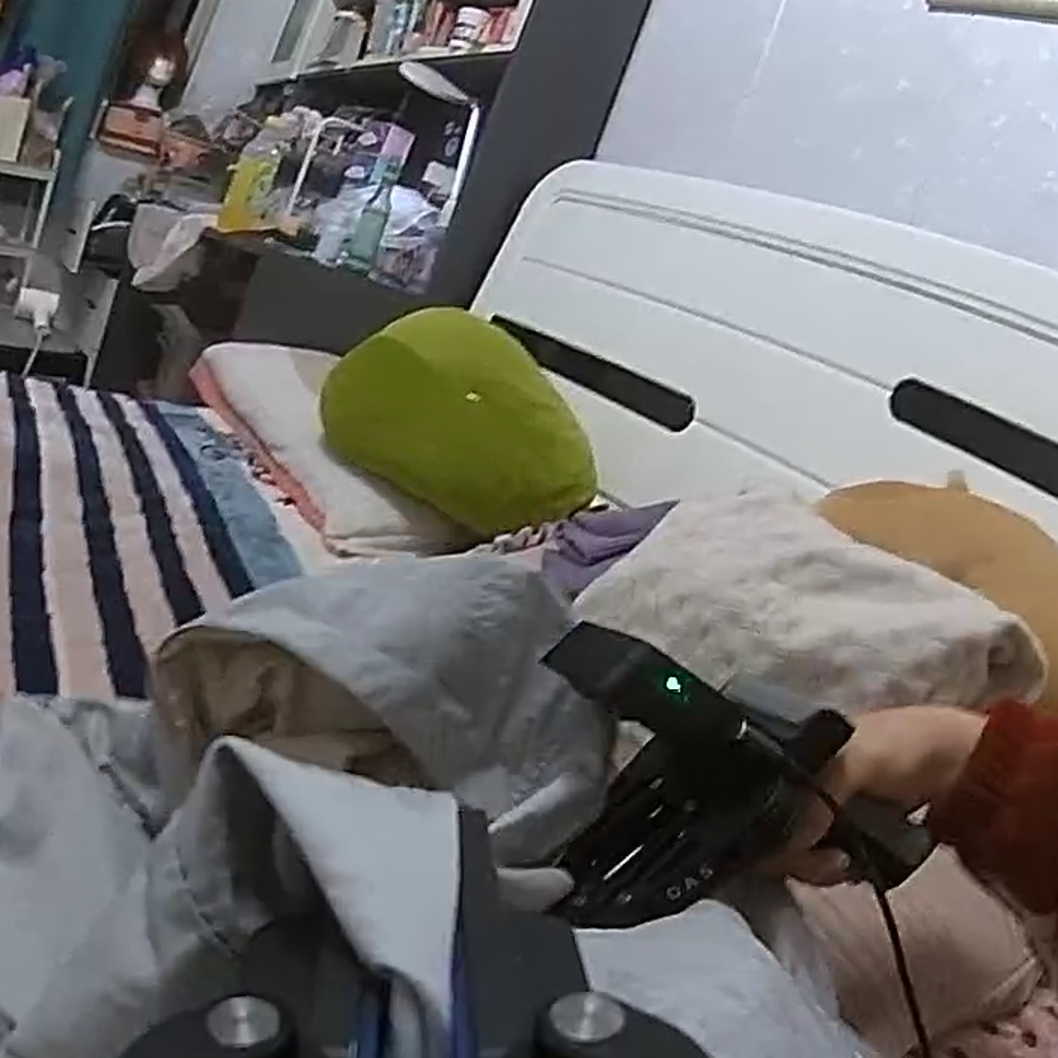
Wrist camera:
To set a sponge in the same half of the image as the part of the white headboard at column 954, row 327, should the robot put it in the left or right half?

Right

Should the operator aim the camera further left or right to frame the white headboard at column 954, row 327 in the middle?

Right

